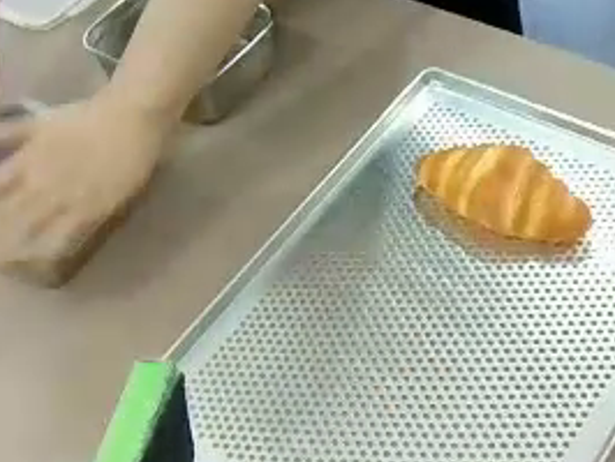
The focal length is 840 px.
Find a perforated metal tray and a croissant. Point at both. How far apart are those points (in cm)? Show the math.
Perforated metal tray: at (417, 389), depth ≈ 56.0 cm
Croissant: at (500, 190), depth ≈ 61.1 cm
Gap across the image ≈ 14.7 cm
Depth gap = 61.1 − 56.0 = 5.1 cm
Total distance = √(gap across the image² + depth gap²) = √(14.7² + 5.1²) = 15.6 cm
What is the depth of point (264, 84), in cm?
79.2
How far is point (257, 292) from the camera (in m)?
0.631
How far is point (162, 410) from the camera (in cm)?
11.9
